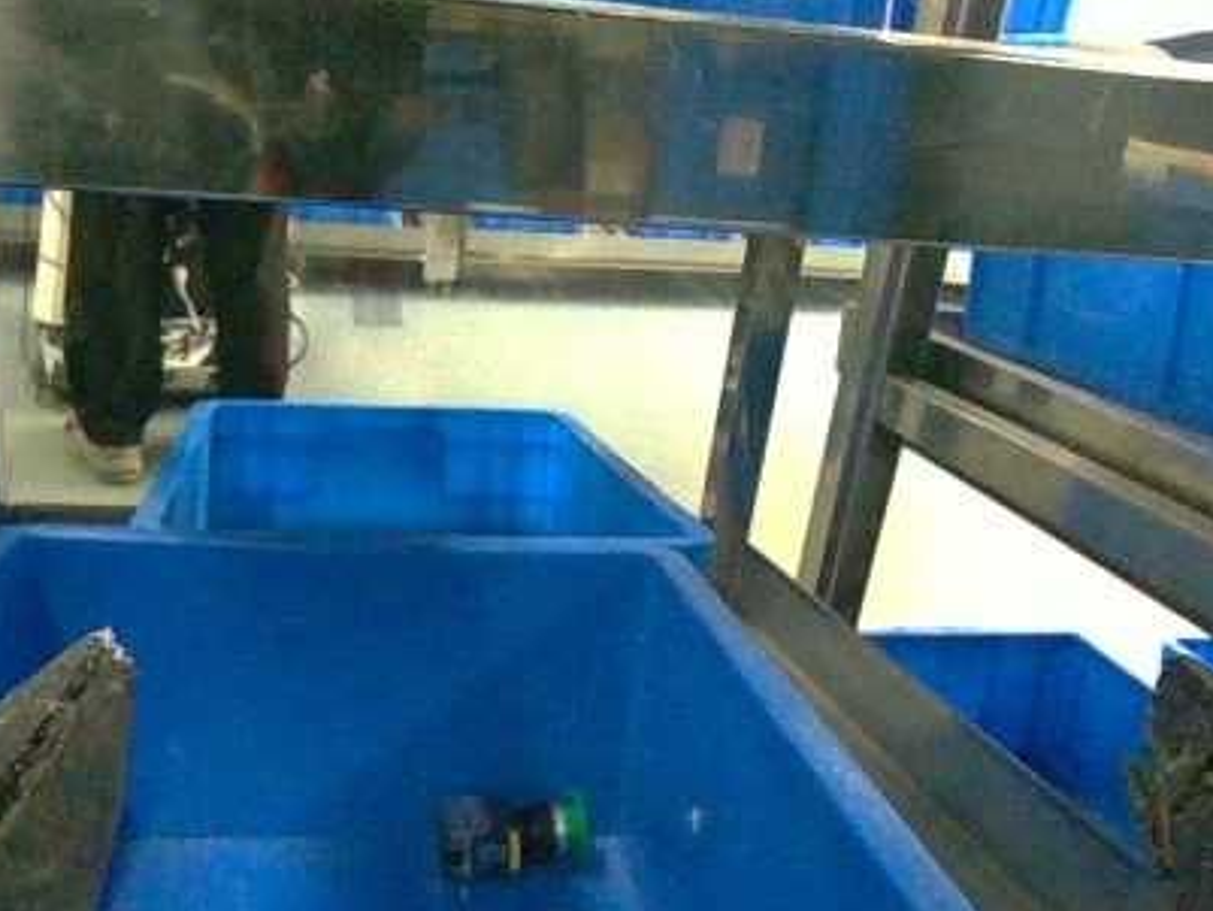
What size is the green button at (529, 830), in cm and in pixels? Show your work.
Physical size ≈ 7.8 cm
Edge pixels: (439, 843), (588, 823)
Size in the image = sqrt((588 - 439)^2 + (843 - 823)^2) = 150 px
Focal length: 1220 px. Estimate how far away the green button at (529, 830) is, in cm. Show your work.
Distance = focal length * physical size / size in the image = 1220 * 7.8 / 150 = 63.4 cm
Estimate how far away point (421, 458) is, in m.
1.066
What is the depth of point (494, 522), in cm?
108.8
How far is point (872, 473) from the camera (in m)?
1.058
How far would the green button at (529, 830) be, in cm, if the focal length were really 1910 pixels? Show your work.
Distance = focal length * physical size / size in the image = 1910 * 7.8 / 150 = 99.3 cm
